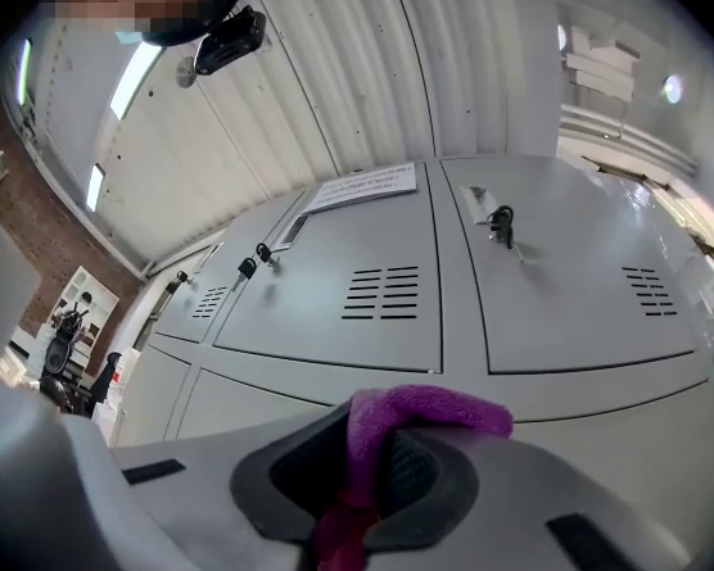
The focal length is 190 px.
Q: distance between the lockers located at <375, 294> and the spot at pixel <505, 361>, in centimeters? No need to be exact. Best guess: 12 cm.
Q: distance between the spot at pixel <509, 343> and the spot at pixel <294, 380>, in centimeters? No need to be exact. Best guess: 16 cm.
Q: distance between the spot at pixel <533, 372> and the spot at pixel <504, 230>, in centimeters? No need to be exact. Best guess: 12 cm.
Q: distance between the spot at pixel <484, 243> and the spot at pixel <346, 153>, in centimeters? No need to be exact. Best guess: 150 cm.
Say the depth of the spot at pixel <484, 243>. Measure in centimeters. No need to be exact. Depth: 17 cm.
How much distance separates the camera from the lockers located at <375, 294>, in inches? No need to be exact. 7 in.
